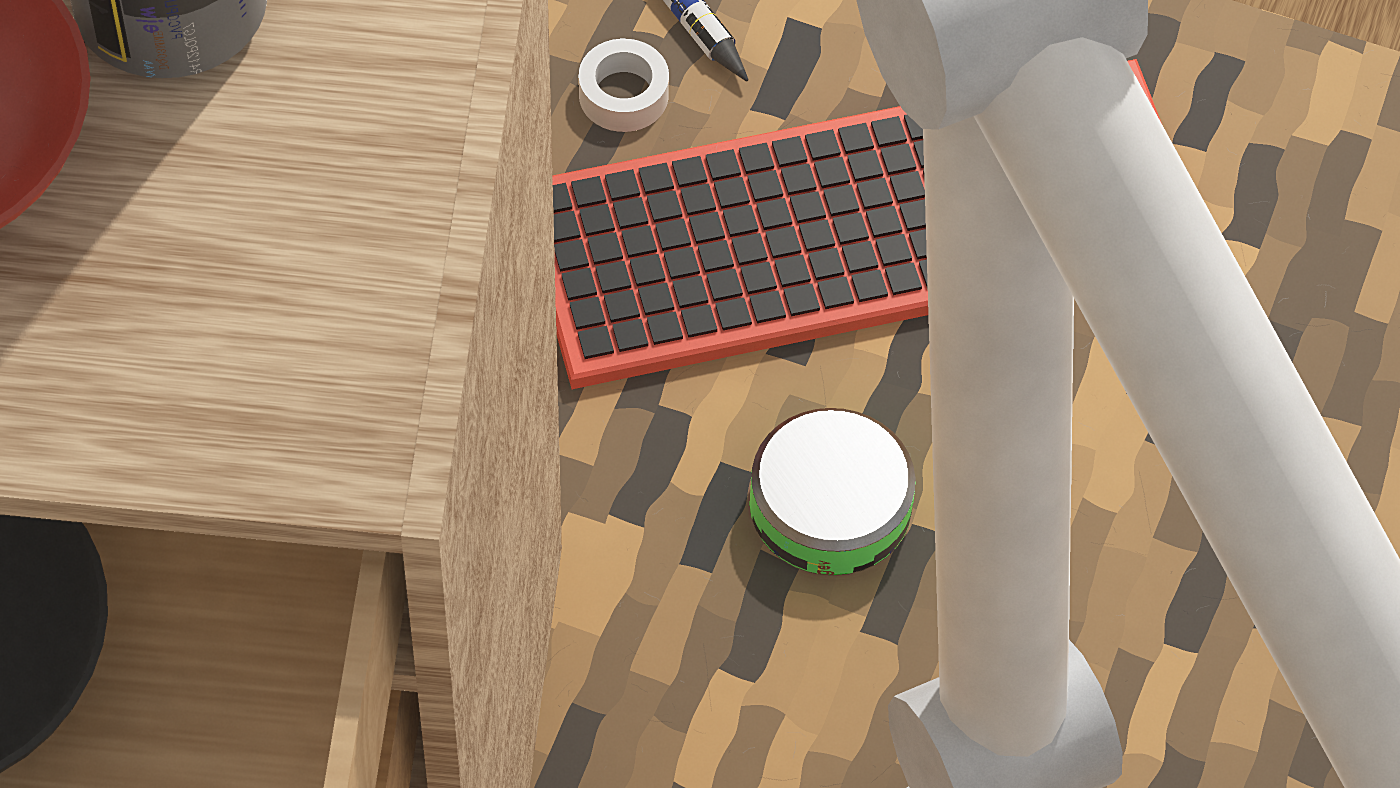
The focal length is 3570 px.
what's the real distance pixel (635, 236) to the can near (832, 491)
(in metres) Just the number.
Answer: 0.20
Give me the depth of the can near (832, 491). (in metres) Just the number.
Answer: 1.84
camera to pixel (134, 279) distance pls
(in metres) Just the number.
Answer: 1.28
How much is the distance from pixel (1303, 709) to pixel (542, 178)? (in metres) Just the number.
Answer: 0.41
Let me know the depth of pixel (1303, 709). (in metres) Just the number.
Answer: 1.32
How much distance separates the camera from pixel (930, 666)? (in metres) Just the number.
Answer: 1.83
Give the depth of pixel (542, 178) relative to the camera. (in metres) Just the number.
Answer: 1.51
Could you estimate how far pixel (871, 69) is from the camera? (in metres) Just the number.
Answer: 2.02
